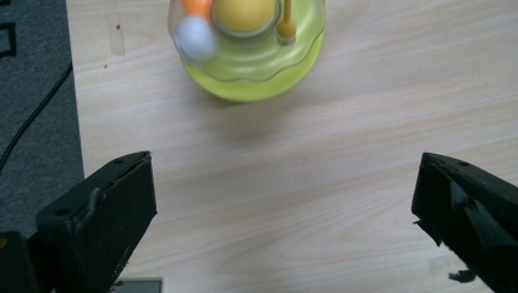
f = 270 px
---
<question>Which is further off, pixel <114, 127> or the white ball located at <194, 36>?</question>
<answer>pixel <114, 127></answer>
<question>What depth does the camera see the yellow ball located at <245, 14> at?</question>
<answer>approx. 13.2 centimeters</answer>
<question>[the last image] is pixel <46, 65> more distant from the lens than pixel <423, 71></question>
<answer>yes</answer>
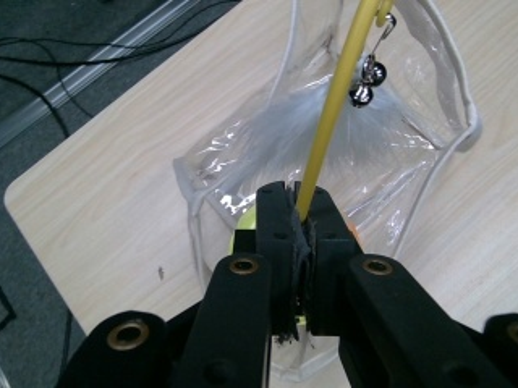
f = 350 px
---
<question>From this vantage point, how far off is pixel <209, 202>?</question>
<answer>approx. 42.2 centimeters</answer>
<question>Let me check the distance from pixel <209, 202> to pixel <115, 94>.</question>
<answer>approx. 94.8 centimeters</answer>
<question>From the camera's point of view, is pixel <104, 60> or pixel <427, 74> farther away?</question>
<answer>pixel <104, 60></answer>
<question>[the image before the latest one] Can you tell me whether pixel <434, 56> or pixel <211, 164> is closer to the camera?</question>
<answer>pixel <211, 164></answer>
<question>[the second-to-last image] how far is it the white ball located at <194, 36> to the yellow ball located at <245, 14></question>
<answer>approx. 3.0 centimeters</answer>
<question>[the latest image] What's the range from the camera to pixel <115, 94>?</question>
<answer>approx. 119.3 centimeters</answer>
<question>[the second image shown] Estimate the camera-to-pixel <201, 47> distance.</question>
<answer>approx. 46.9 centimeters</answer>
